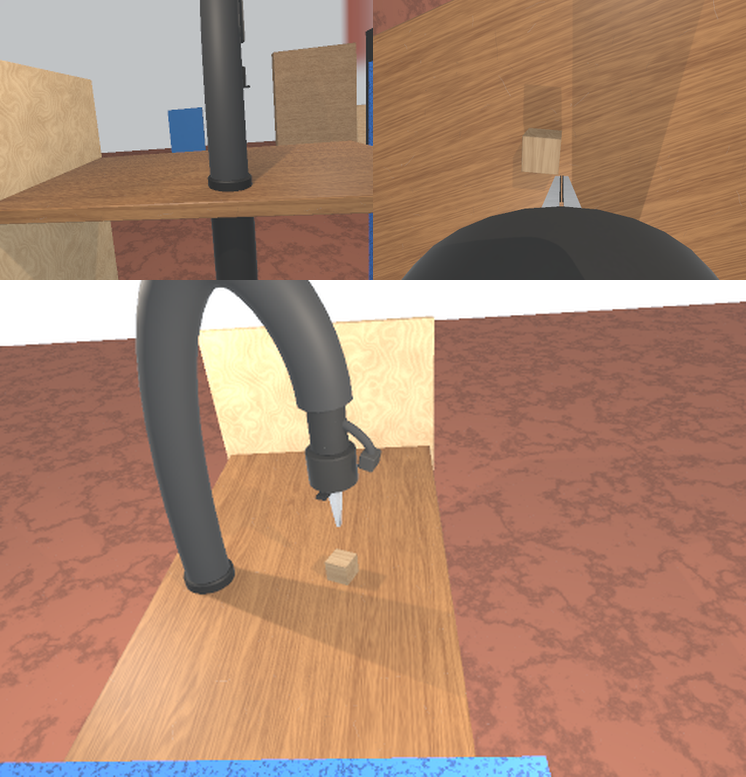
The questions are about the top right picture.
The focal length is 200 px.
**Please tell me the depth of the cube @ (541, 151) as seen from the camera. (Unit: mm)**
218

**Which of these two is further from the camera: point (553, 8), point (716, 155)?**
point (716, 155)

**So how far away from us is point (550, 77) in this picture? (Unit: mm)**
237

**how far is point (553, 8) from the cube @ (541, 151) in real life
(Unit: mm)**
158

**Give me the depth of point (390, 141). (Unit: mm)**
266

